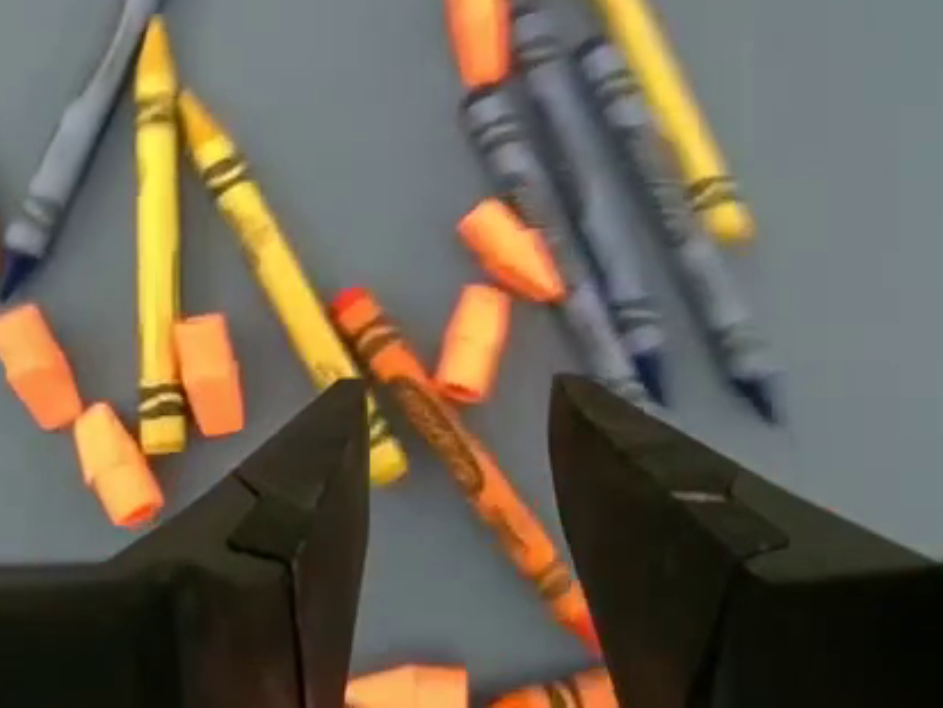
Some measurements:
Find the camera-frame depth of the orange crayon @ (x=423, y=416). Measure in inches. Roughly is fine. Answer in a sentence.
Relative to the camera, the orange crayon @ (x=423, y=416) sits at a depth of 6 inches.
